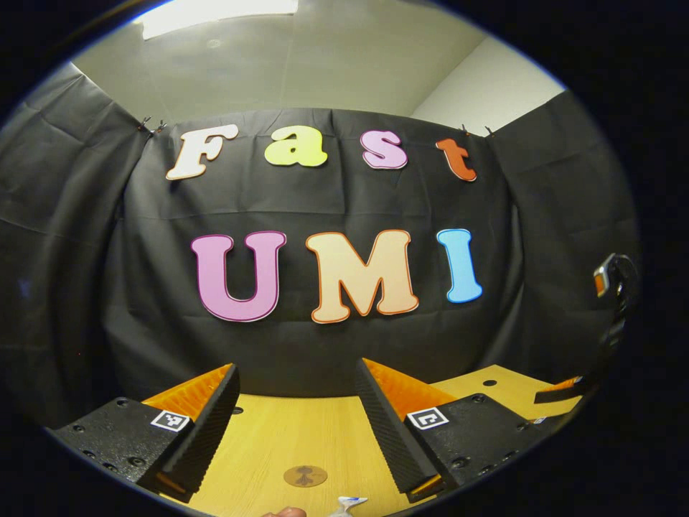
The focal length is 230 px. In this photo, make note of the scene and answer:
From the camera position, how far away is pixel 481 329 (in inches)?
27.50

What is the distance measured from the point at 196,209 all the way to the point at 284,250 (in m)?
0.362

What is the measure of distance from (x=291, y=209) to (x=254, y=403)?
72.7cm

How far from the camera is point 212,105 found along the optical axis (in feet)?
4.873

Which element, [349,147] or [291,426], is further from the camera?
[349,147]

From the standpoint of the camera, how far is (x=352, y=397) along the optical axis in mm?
628

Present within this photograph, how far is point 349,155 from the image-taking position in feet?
2.659

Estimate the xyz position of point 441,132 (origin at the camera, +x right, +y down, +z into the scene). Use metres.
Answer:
(0.541, -0.725, 0.950)

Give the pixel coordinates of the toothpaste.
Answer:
[347, 504]

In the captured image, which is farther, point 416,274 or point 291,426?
point 416,274

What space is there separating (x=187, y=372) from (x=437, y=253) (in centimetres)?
95.9

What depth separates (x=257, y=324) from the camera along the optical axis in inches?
24.24

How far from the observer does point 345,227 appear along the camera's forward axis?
0.720 m

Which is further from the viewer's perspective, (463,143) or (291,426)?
(463,143)

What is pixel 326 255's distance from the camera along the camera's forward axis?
0.678m

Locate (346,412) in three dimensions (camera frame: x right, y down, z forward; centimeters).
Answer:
(3.3, 50.6, 53.2)

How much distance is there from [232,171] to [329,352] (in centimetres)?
77.5

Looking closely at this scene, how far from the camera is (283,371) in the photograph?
0.620 meters

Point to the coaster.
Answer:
(305,475)
